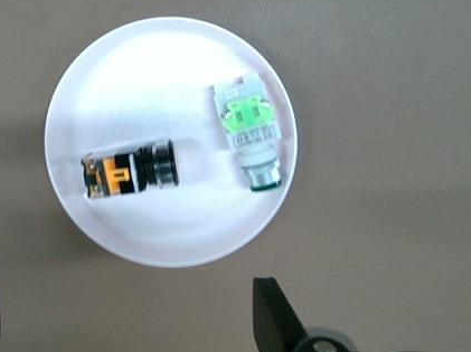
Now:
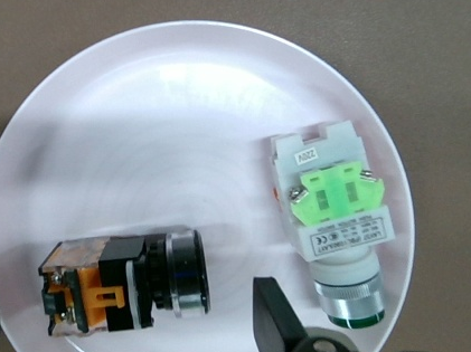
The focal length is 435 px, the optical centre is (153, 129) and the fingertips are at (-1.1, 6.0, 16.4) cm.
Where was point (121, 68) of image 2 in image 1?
[121, 47]
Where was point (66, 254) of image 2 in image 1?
[95, 155]
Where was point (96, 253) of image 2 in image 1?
[113, 153]
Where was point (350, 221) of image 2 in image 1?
[255, 128]
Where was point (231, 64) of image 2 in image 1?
[188, 41]
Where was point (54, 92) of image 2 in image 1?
[82, 64]
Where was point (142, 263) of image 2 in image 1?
[138, 155]
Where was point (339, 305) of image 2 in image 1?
[252, 177]
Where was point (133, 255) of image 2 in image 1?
[133, 151]
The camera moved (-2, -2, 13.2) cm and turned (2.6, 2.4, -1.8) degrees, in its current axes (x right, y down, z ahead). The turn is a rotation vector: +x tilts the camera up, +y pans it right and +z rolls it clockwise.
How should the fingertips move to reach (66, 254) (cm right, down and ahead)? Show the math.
Same point in image 1: (95, 155)
Lens distortion: small
Without the rotation = (95, 155) rotated by (-2.6, -2.4, 1.8) degrees = (75, 173)
Shift in y = 173 - 254 = -81 px
Pixels from centre = 173 - 129 = 44 px
Depth = (focal length * move down - pixels from centre * move ahead) / shift = (435 * (-2) - 44 * 13.2) / (-81) = (-870 - 580.8) / (-81) = -1450.8 / (-81) = 17.9 cm
Right of the camera = (x - centre x) * depth / focal length = (66 - 153) * 17.9 / 435 = -3.6 cm
Down from the camera = (y - centre y) * depth / focal length = (254 - 129) * 17.9 / 435 = 5.1 cm
Offset = (right, down, depth) - fingertips = (-3.6, 5.1, 17.9) - (-1.1, 6.0, 16.4) = (-2.5, -0.9, 1.5) cm
Between the fingers? no
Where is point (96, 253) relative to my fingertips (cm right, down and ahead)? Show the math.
Same point in image 1: (113, 153)
Lens distortion: small
Without the rotation = (113, 153) rotated by (-2.6, -2.4, 1.8) degrees = (93, 171)
Shift in y = 171 - 253 = -82 px
Pixels from centre = 171 - 129 = 42 px
Depth = (focal length * move down - pixels from centre * move ahead) / shift = (435 * (-2) - 42 * 13.2) / (-82) = (-870 - 554.4) / (-82) = -1424.4 / (-82) = 17.4 cm
Right of the camera = (x - centre x) * depth / focal length = (96 - 153) * 17.4 / 435 = -2.3 cm
Down from the camera = (y - centre y) * depth / focal length = (253 - 129) * 17.4 / 435 = 5.0 cm
Offset = (right, down, depth) - fingertips = (-2.3, 5.0, 17.4) - (-1.1, 6.0, 16.4) = (-1.2, -1.0, 1.0) cm
Between the fingers? maybe
